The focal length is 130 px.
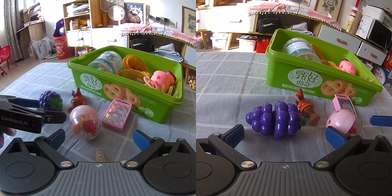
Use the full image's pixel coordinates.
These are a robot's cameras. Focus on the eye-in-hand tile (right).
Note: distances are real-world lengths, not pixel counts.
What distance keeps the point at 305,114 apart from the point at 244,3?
1.164 m

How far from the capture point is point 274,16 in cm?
92.5

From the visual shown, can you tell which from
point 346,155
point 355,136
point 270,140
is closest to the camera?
point 346,155

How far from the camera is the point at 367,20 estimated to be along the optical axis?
983mm

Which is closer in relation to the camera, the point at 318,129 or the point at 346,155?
the point at 346,155

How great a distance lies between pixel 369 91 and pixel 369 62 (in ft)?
4.653

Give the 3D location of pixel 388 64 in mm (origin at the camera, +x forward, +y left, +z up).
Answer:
(1334, -1294, 452)

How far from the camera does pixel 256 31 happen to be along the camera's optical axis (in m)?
0.912

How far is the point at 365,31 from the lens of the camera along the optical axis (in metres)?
1.032

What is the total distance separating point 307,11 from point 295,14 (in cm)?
13.7

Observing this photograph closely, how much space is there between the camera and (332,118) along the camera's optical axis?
6.51 inches

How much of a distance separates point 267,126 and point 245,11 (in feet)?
3.323

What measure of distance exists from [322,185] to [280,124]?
0.297 feet

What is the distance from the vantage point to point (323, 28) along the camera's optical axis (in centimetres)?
96.4

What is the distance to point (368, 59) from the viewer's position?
1.234m

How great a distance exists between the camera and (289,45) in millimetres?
248

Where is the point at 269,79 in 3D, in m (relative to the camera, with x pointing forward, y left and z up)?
(0.218, 0.043, 0.032)

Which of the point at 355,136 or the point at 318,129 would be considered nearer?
the point at 355,136

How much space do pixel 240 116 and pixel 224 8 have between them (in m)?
1.022

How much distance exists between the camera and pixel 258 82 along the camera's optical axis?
0.742 feet

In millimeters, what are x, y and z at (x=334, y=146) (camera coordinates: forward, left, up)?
(118, -42, -50)

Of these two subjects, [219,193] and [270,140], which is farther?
[270,140]

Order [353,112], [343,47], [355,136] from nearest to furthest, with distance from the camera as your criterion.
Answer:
[355,136], [353,112], [343,47]
